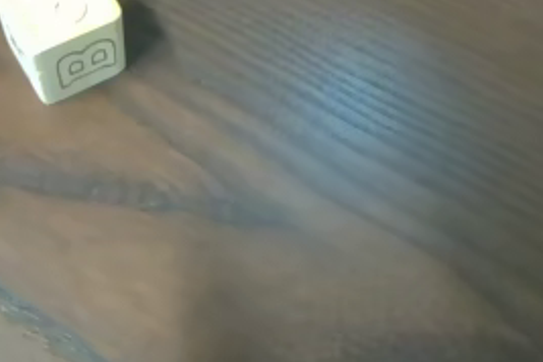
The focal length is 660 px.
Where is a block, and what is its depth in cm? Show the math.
Location: (55, 3)
Edges: (10, 46), (116, 0)
Span in the image = √((116 − 10)² + (46 − 0)²) = 116 px
Physical span ≈ 3.3 cm
Distance = focal length × physical span ÷ span in the image = 660 × 3.3 ÷ 116 = 18.8 cm
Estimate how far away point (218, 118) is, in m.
0.21
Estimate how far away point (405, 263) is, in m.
0.20
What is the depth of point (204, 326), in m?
0.18
